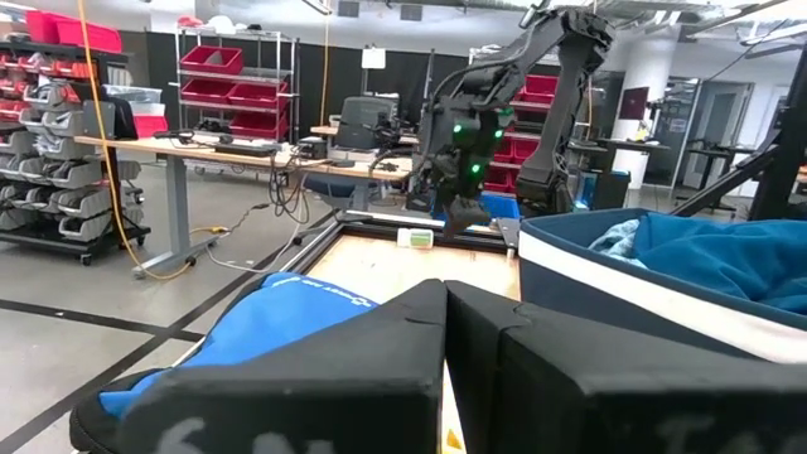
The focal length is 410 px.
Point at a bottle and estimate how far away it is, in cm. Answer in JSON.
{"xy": [416, 238], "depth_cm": 75.7}
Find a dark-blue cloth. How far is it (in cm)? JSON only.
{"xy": [744, 259], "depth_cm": 35.2}
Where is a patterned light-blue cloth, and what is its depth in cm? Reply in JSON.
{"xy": [612, 245], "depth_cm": 53.5}
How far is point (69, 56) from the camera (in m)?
2.114
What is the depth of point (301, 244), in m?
3.051
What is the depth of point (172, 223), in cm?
254.3
